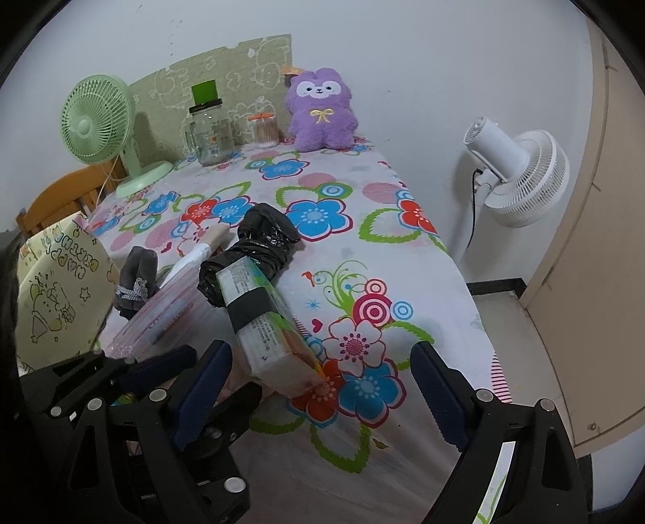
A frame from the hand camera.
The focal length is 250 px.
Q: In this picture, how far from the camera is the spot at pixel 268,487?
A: 3.7 inches.
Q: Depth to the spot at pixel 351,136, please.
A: 17.1 inches.
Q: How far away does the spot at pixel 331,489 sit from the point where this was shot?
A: 3.6 inches.
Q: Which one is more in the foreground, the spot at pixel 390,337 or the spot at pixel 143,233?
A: The spot at pixel 390,337.
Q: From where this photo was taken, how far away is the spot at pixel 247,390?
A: 4.7 inches.
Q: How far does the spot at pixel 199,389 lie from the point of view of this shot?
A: 3.1 inches.
